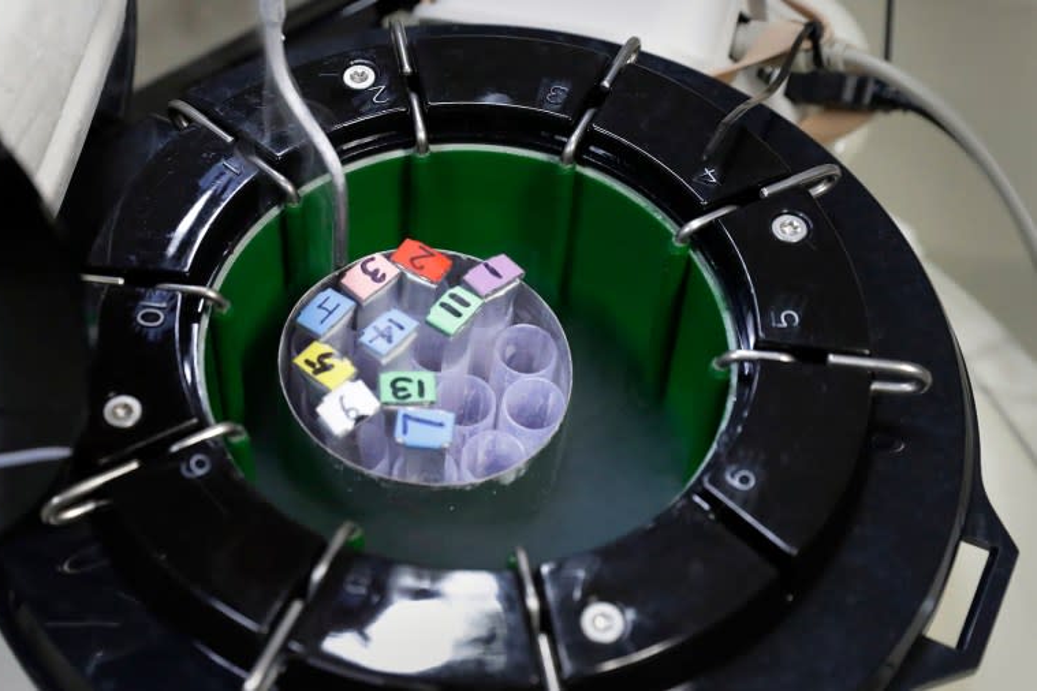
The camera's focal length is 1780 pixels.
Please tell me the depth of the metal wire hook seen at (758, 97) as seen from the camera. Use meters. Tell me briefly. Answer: About 0.477 meters from the camera.
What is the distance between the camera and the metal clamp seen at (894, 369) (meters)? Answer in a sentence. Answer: It's about 0.429 meters away.
